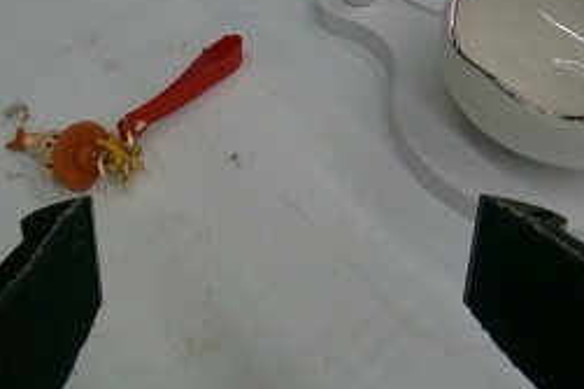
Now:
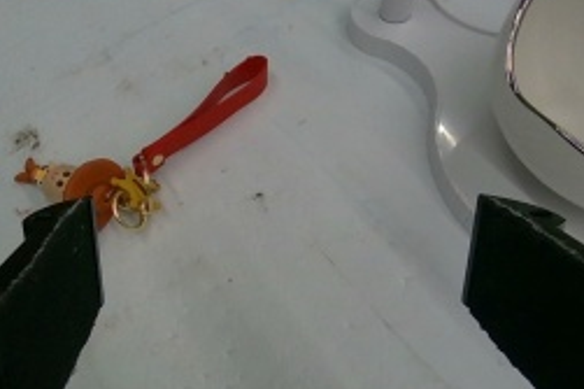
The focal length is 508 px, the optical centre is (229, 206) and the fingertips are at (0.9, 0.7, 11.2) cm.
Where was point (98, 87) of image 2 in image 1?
[85, 66]
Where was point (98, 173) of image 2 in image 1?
[84, 135]
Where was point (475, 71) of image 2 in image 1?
[428, 45]
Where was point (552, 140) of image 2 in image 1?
[488, 88]
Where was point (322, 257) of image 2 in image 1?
[292, 208]
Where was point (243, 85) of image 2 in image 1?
[219, 61]
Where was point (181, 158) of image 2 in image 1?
[162, 126]
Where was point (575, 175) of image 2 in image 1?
[510, 120]
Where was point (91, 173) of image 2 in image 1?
[78, 135]
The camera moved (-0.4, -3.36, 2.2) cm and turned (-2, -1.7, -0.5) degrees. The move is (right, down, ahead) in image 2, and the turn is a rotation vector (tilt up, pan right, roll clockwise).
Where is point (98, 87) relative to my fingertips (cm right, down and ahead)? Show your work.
Match in image 1: (85, 66)
Lens distortion: small
Without the rotation = (85, 66) rotated by (2, 1.7, 0.5) degrees = (101, 47)
Parallax in y = 47 - 87 = -40 px
Pixels from centre = 47 - 206 = -159 px
Depth = (focal length · move down - pixels from centre · move ahead) / parallax = (508 · (-3.36) - (-159) · 2.2) / (-40) = (-1706.88 - (-349.8)) / (-40) = -1357.08 / (-40) = 33.9 cm
Right of the camera = (x - centre x) · depth / focal length = (98 - 229) · 33.9 / 508 = -8.7 cm
Down from the camera = (y - centre y) · depth / focal length = (87 - 206) · 33.9 / 508 = -7.9 cm
Offset = (right, down, depth) - fingertips = (-8.7, -7.9, 33.9) - (0.9, 0.7, 11.2) = (-9.6, -8.6, 22.7) cm
Is that point where the fingertips would close? no
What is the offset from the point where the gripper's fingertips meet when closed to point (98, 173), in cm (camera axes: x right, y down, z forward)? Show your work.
Match in image 1: (84, 135)
Lens distortion: small
Without the rotation = (84, 135) rotated by (2, 1.7, 0.5) degrees = (100, 116)
Parallax in y = 116 - 173 = -57 px
Pixels from centre = 116 - 206 = -90 px
Depth = (focal length · move down - pixels from centre · move ahead) / parallax = (508 · (-3.36) - (-90) · 2.2) / (-57) = (-1706.88 - (-198)) / (-57) = -1508.88 / (-57) = 26.5 cm
Right of the camera = (x - centre x) · depth / focal length = (98 - 229) · 26.5 / 508 = -6.8 cm
Down from the camera = (y - centre y) · depth / focal length = (173 - 206) · 26.5 / 508 = -1.7 cm
Offset = (right, down, depth) - fingertips = (-6.8, -1.7, 26.5) - (0.9, 0.7, 11.2) = (-7.7, -2.4, 15.3) cm
Is that point where the fingertips would close? no
